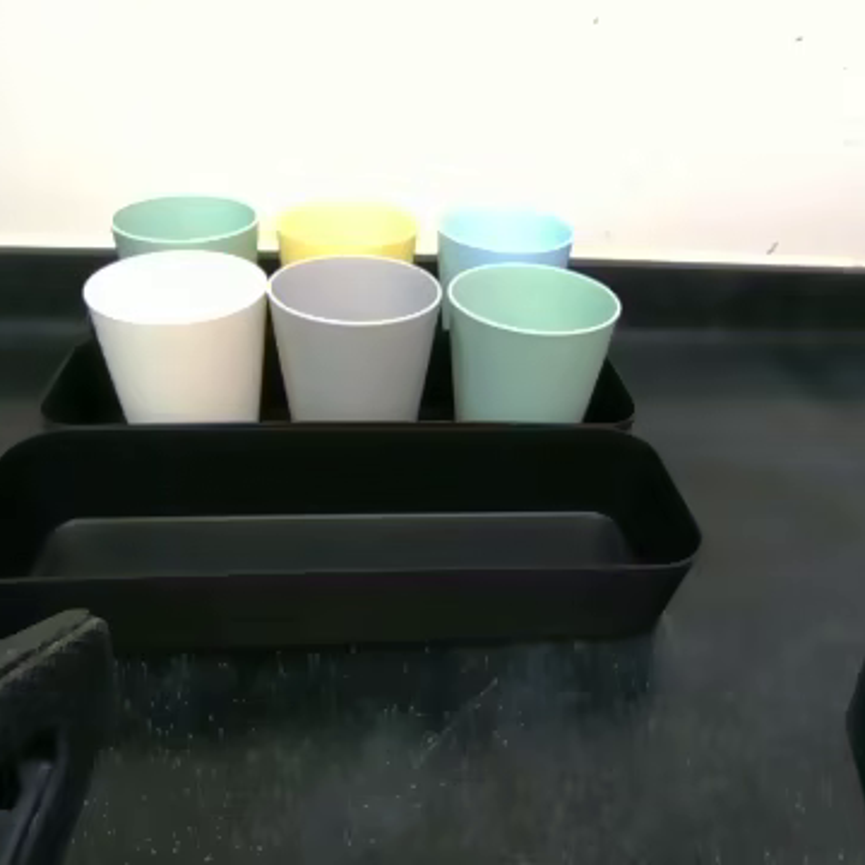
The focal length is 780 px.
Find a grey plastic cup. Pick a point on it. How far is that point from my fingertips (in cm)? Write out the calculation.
Where the fingertips would meet: pixel (443, 722), depth ≈ 9.6 cm
Grey plastic cup: pixel (354, 301), depth ≈ 38.3 cm
Ahead = object depth − fingertip depth = 38.3 − 9.6 = 28.7 cm
Right of the fingertips ≈ -4.3 cm
Down from the fingertips ≈ -10.1 cm
Total distance = √(ahead² + right² + down²) = √(28.7² + (-4.3)² + (-10.1)²) = 30.7 cm
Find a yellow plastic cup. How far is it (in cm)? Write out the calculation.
Pixel: (354, 219)
Edge pixels: (279, 233), (416, 230)
Apparent span = √((416 − 279)² + (233 − 230)²) = 137 px
Real span ≈ 7.3 cm
Depth = focal length × real span ÷ apparent span = 780 × 7.3 ÷ 137 = 41.6 cm
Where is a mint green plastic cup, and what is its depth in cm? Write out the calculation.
Pixel: (551, 337)
Edge pixels: (452, 342), (609, 342)
Apparent span = 609 − 452 = 157 px
Real span ≈ 6.7 cm
Depth = focal length × real span ÷ apparent span = 780 × 6.7 ÷ 157 = 33.3 cm
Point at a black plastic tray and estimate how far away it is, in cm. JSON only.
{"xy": [231, 537], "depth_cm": 32.1}
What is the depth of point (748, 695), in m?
0.272
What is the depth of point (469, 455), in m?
0.330
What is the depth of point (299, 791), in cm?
23.2
